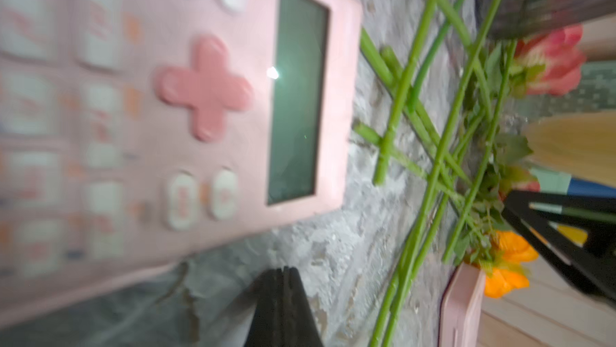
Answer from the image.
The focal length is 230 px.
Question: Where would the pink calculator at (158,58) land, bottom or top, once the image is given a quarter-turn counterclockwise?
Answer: bottom

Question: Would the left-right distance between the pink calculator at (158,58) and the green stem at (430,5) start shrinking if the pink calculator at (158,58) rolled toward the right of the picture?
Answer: yes

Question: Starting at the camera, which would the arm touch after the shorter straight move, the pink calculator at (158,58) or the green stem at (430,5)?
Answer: the pink calculator

